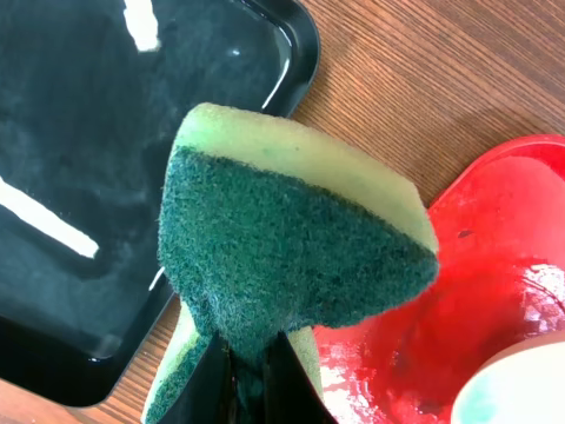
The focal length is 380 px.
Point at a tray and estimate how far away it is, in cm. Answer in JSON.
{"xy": [37, 92], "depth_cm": 21.2}
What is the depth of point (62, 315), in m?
0.263
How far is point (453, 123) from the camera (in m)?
0.222
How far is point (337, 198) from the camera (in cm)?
7.9
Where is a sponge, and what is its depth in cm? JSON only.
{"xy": [299, 240], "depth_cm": 7.9}
